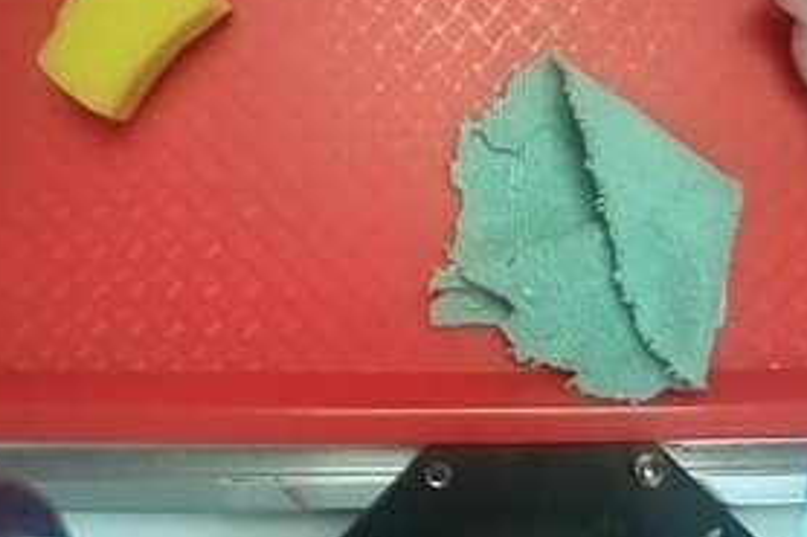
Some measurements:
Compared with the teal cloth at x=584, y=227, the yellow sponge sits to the left in the photo.
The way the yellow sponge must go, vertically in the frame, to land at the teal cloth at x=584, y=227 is down.
